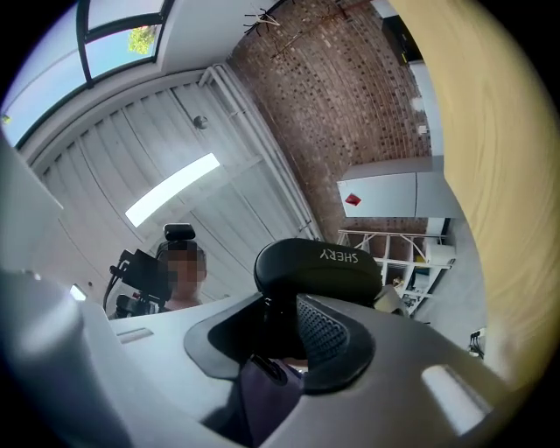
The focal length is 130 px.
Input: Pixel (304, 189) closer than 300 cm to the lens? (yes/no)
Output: yes
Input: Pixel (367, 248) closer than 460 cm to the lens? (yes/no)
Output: yes
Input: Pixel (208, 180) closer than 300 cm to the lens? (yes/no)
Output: yes
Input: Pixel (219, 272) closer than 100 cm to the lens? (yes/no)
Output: no
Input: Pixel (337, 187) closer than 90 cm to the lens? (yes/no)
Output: no
